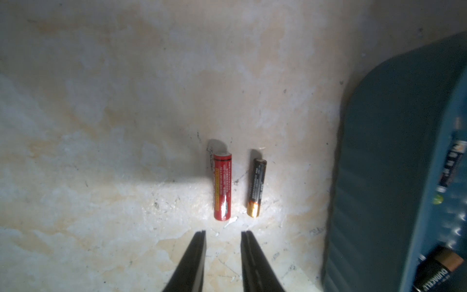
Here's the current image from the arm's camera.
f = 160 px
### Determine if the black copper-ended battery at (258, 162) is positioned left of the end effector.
no

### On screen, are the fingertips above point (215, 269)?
yes

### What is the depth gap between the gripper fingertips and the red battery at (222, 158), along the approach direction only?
3.5 cm

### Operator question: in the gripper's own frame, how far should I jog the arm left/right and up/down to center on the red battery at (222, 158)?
left by 0.3 cm, up by 3.0 cm

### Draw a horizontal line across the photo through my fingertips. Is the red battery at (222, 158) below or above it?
above

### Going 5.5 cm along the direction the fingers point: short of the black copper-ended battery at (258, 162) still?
no

